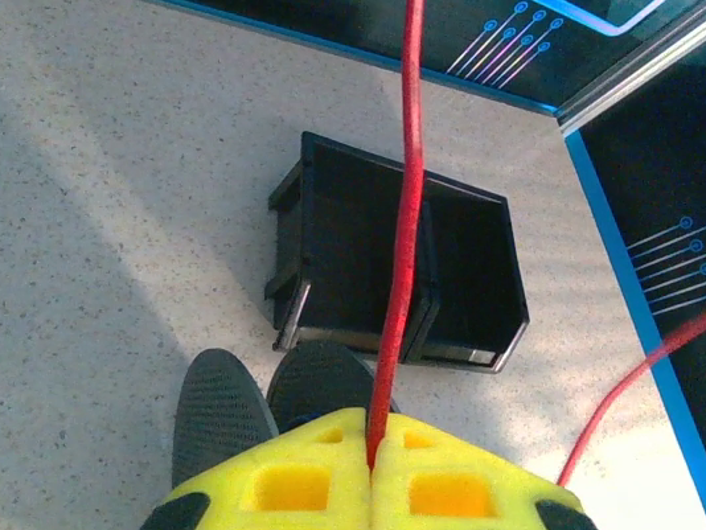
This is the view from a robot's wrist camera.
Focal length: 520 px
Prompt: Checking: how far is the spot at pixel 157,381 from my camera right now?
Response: 38.1 centimetres

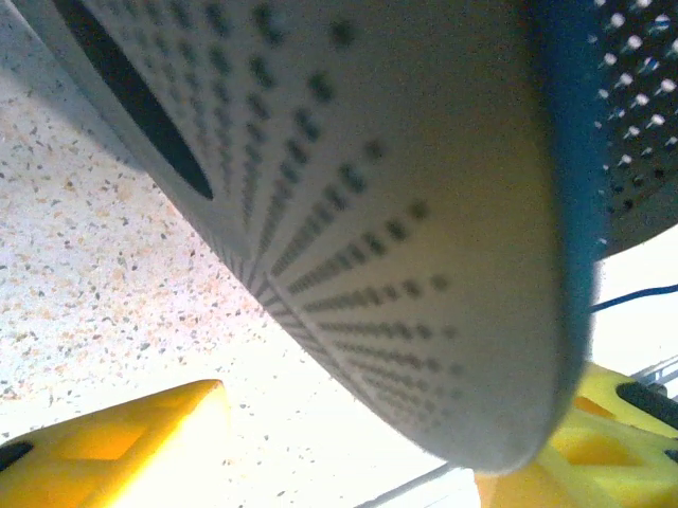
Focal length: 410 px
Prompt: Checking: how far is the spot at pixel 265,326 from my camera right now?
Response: 21.9 centimetres

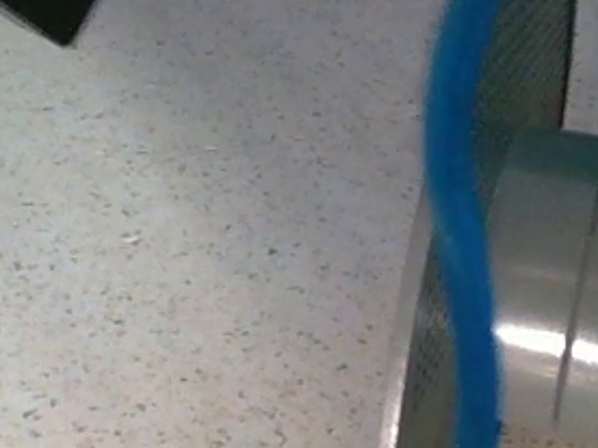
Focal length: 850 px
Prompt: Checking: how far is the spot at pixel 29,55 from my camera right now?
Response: 53.5 centimetres

